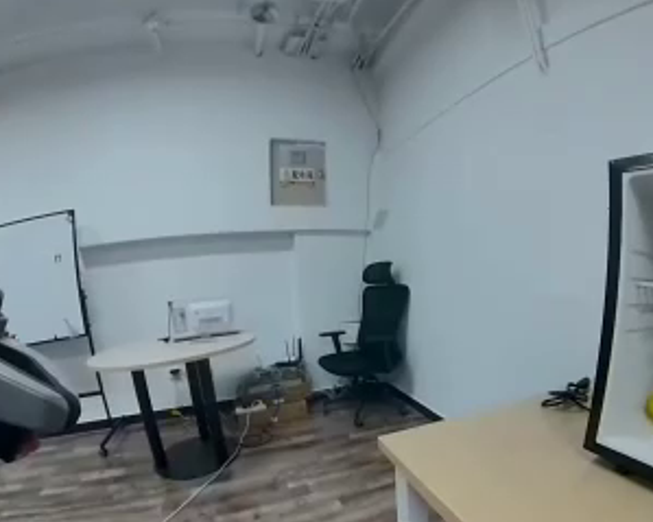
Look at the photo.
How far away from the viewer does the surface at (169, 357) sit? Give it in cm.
roughly 156.5 cm
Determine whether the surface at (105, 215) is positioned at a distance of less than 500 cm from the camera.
yes
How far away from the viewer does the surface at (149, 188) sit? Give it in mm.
roughly 2586 mm
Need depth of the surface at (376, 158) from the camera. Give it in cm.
roughly 302.1 cm
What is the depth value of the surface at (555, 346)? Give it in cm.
roughly 116.7 cm
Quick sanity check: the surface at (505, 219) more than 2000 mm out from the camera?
no
